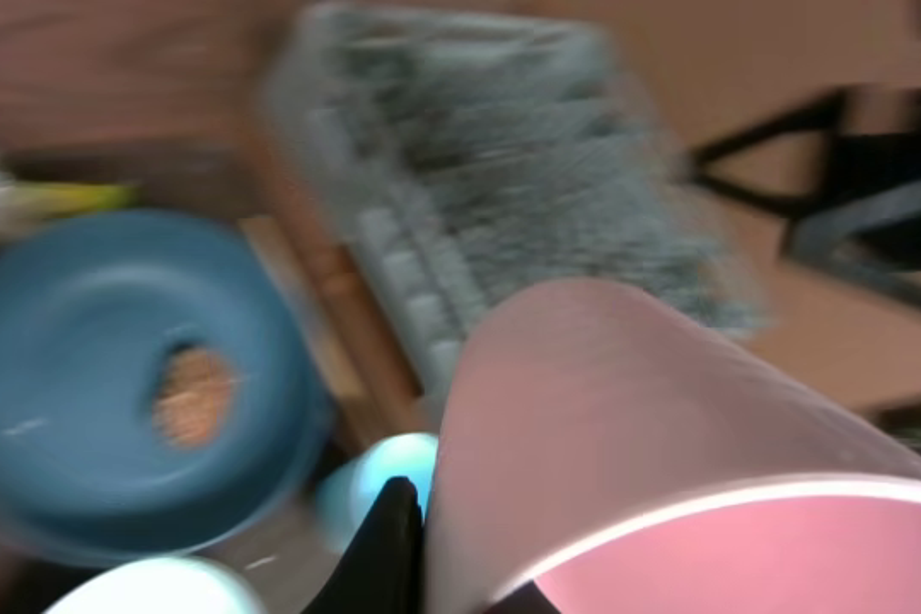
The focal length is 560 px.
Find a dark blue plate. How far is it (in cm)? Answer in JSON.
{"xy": [135, 283], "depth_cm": 35.9}
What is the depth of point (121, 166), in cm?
39.4
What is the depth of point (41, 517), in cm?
28.9
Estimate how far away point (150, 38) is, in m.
0.45
